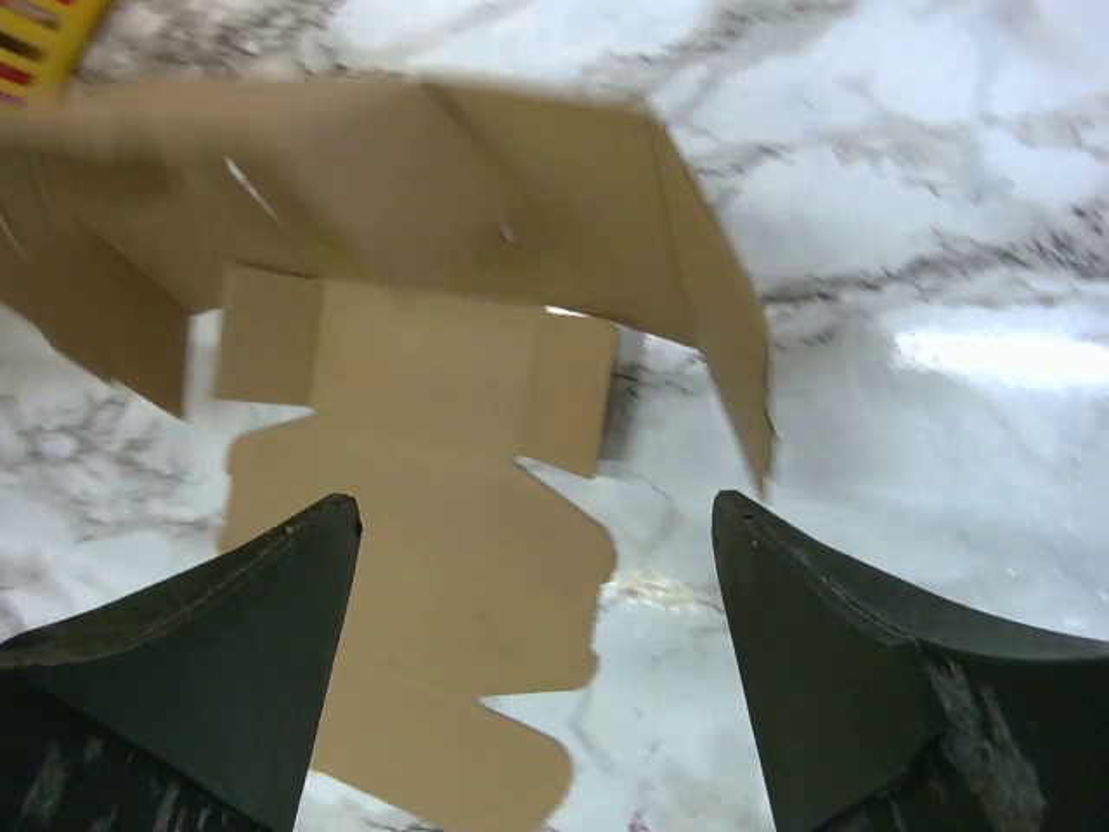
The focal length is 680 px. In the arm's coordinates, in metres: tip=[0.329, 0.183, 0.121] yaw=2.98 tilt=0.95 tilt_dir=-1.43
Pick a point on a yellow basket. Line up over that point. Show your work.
Yellow basket: pixel (44, 33)
Spot straight below the gripper: (655, 479)
Gap right in the image: about -0.289 m
Gap up in the image: about 0.211 m
Image right, in the arm's axes = (cos(yaw), sin(yaw)) = (cos(2.98), sin(2.98)) = (-0.987, 0.161)
Image up, in the arm's axes = (-sin(yaw), cos(yaw)) = (-0.161, -0.987)
Move = gap right * image right + gap up * image up = -0.289 * (-0.987, 0.161) + 0.211 * (-0.161, -0.987) = (0.251, -0.255) m
New position = tip + move = (0.329, 0.183) + (0.251, -0.255) = (0.580, -0.072) m
Distance to move = sqrt(0.251^2 + (-0.255)^2) = 0.358 m
Lined up before the move (within 0.02 m)? 0.358 >= 0.02, so no
